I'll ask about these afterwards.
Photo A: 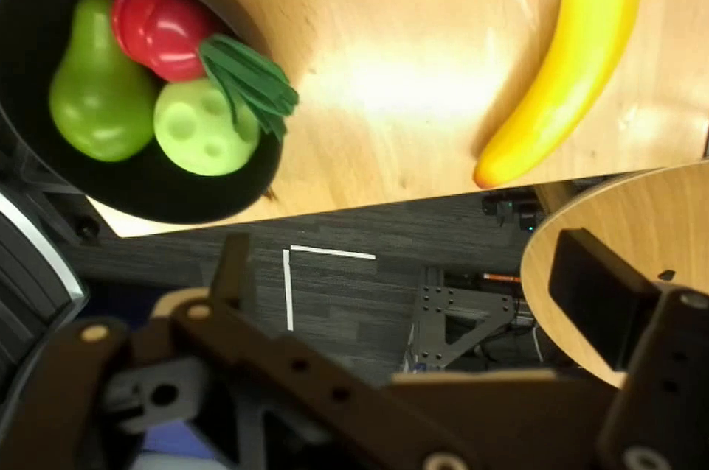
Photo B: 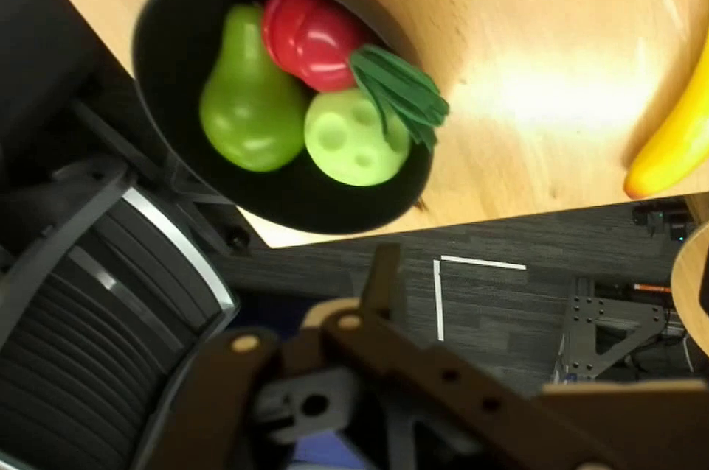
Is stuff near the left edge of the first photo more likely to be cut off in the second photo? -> No.
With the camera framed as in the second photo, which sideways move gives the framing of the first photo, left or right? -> Right.
